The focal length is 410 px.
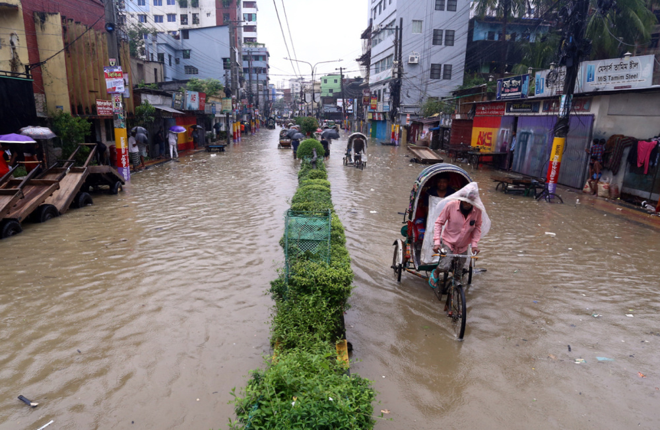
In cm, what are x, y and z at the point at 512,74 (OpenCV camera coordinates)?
(1479, -1142, 3359)

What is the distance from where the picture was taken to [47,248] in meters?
8.15

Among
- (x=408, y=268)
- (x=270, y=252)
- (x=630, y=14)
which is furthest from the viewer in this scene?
(x=630, y=14)

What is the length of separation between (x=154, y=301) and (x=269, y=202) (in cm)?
721

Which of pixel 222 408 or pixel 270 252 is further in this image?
pixel 270 252

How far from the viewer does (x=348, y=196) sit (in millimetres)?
14516

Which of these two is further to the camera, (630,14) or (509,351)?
(630,14)

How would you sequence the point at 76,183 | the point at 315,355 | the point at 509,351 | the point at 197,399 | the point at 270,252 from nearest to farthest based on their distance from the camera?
the point at 315,355 < the point at 197,399 < the point at 509,351 < the point at 270,252 < the point at 76,183

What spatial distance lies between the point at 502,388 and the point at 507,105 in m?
20.9

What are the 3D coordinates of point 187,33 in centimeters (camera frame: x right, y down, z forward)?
(-1771, -2254, 5138)

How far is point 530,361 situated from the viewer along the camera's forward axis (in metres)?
4.69

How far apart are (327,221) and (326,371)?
304 cm

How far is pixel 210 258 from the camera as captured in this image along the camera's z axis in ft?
25.6

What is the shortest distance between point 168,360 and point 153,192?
11.0 meters

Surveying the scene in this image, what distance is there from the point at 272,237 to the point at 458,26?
3930cm

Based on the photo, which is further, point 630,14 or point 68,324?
point 630,14

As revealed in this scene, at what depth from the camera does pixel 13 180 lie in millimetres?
9828

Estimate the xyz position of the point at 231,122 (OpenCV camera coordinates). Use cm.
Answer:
(-1010, -943, 4244)

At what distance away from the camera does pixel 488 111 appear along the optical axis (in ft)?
80.6

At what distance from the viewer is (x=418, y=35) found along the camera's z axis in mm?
41844

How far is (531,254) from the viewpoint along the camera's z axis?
846 centimetres

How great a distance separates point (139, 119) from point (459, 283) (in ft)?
66.7

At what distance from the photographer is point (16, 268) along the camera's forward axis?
23.2 ft
